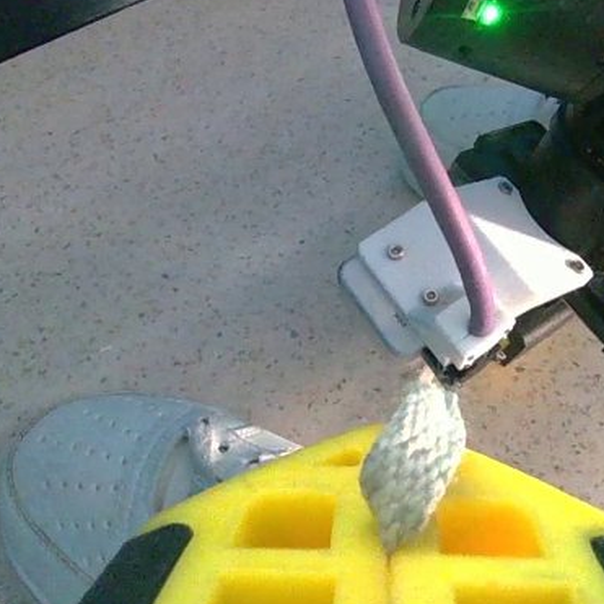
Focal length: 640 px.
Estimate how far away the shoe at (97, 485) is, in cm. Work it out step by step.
Actual span ~ 9.2 cm
Edges: (7, 552), (206, 405)
Span in the image = sqrt((206 - 7)**2 + (552 - 405)**2) = 247 px
Depth = focal length * actual span / span in the image = 640 * 9.2 / 247 = 23.8 cm
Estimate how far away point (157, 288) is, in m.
0.352
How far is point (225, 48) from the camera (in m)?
0.504
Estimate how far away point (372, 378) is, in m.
0.319
